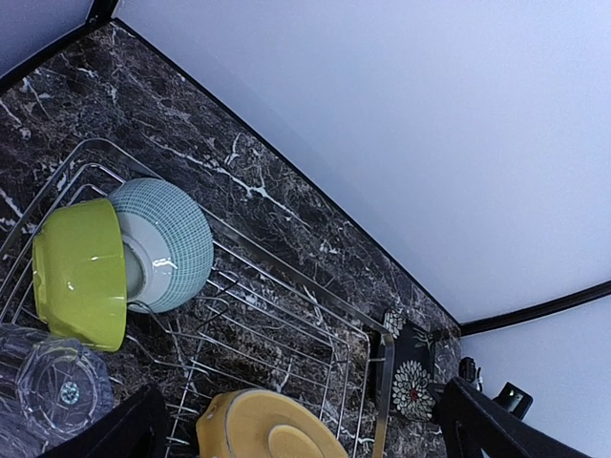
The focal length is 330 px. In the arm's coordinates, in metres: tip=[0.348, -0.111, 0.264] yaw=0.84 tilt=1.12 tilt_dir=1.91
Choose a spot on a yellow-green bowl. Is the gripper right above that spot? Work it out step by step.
Yellow-green bowl: at (79, 261)
Where the gripper would land: (114, 382)
Offset right in the image ≈ -0.064 m
Offset up in the image ≈ 0.065 m
Image right, in the arm's axes = (cos(yaw), sin(yaw)) = (cos(0.84), sin(0.84)) = (0.667, 0.745)
Image up, in the arm's axes = (-sin(yaw), cos(yaw)) = (-0.745, 0.667)
Move = offset right × image right + offset up × image up = -0.064 × (0.667, 0.745) + 0.065 × (-0.745, 0.667) = (-0.091, -0.004) m
Goal = tip + move = (0.348, -0.111) + (-0.091, -0.004) = (0.257, -0.115) m
Distance to move = √((-0.091)² + (-0.004)²) = 0.091 m
Lined up (within 0.02 m)? 0.091 ≥ 0.02, so no
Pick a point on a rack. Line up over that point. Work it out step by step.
Rack: at (263, 326)
Where the gripper would land: (114, 382)
Offset right in the image ≈ 0.176 m
Offset up in the image ≈ 0.088 m
Image right, in the arm's axes = (cos(yaw), sin(yaw)) = (cos(0.84), sin(0.84)) = (0.667, 0.745)
Image up, in the arm's axes = (-sin(yaw), cos(yaw)) = (-0.745, 0.667)
Move = offset right × image right + offset up × image up = 0.176 × (0.667, 0.745) + 0.088 × (-0.745, 0.667) = (0.052, 0.190) m
Goal = tip + move = (0.348, -0.111) + (0.052, 0.190) = (0.400, 0.079) m
Distance to move = √(0.052² + 0.190²) = 0.197 m
Already lined up (within 0.02 m)? 0.197 ≥ 0.02, so no
